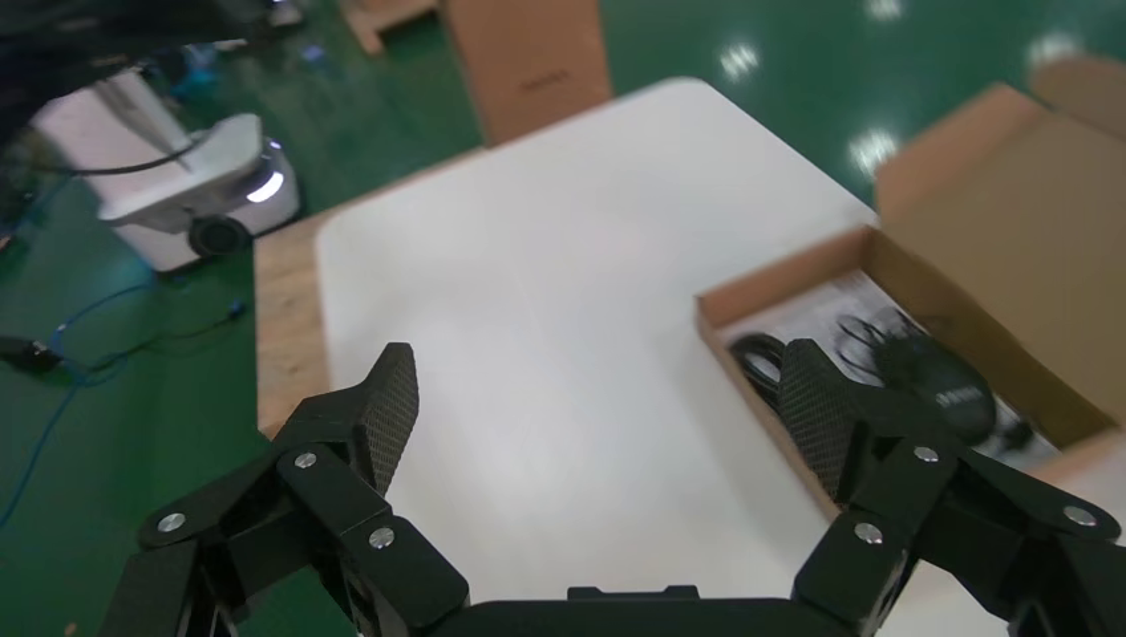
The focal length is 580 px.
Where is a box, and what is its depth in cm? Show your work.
Location: (995, 252)
Edge pixels: (887, 163), (1086, 462)
Size in the image = √((1086 − 887)² + (462 − 163)²) = 359 px
True size ≈ 27.2 cm
Distance = focal length × true size ÷ size in the image = 580 × 27.2 ÷ 359 = 43.9 cm
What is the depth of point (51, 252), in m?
2.443
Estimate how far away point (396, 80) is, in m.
2.760
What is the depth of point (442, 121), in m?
2.405
